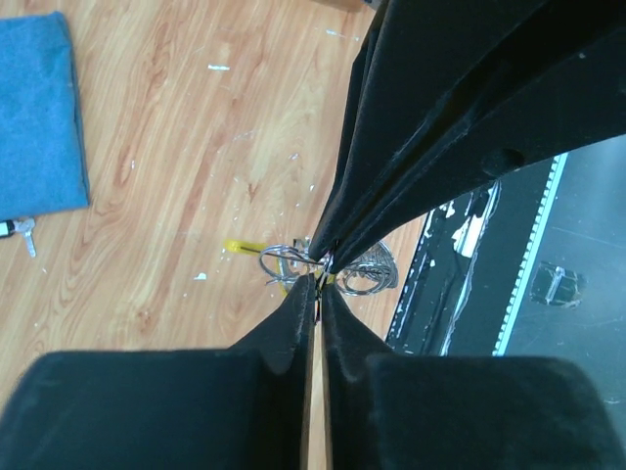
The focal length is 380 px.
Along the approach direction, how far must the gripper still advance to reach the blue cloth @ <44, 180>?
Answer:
0.247 m
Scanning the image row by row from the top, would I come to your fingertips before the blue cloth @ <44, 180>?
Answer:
no
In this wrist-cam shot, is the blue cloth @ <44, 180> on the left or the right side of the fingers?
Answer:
left
